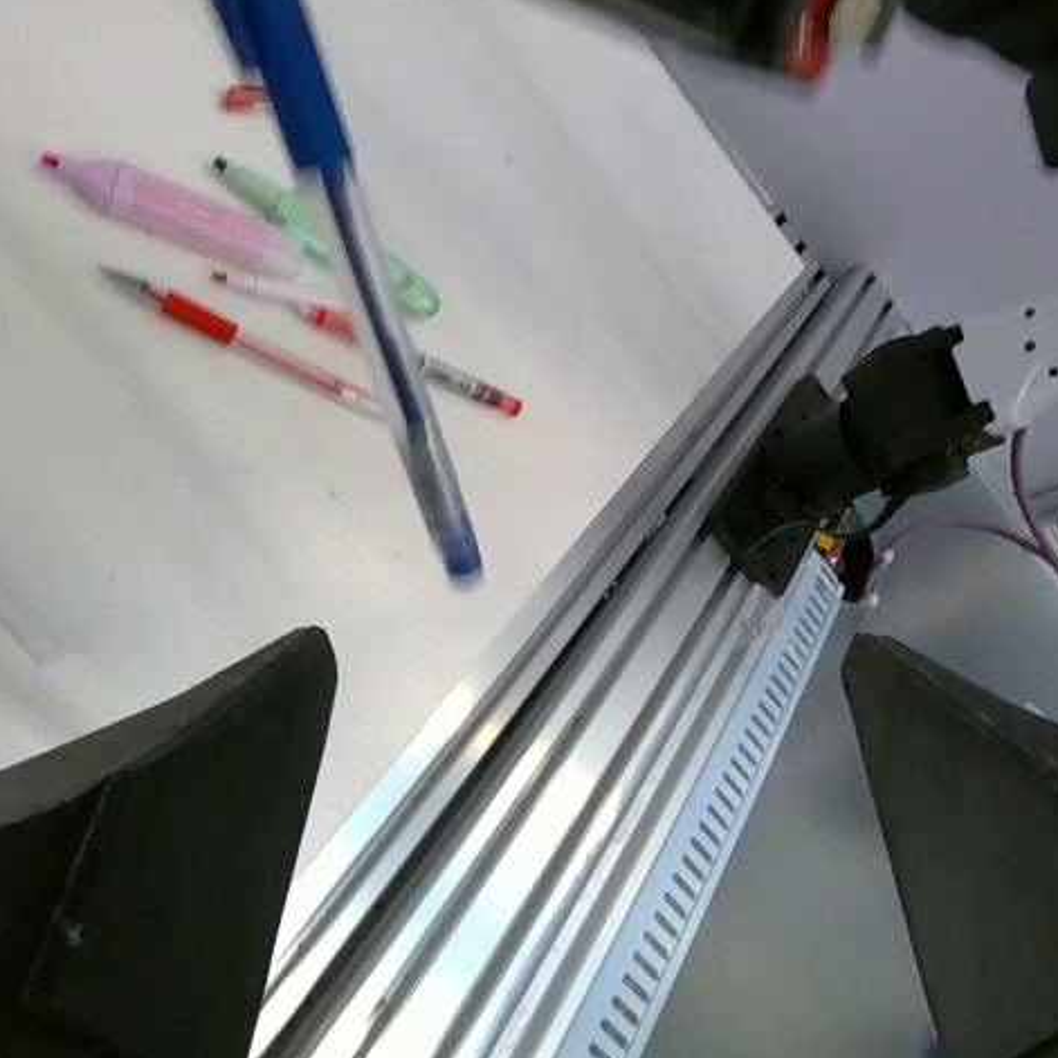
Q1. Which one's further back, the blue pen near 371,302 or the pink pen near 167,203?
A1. pink pen

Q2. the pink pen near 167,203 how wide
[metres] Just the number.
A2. 0.024

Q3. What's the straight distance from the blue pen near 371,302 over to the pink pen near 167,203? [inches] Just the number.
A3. 10.7

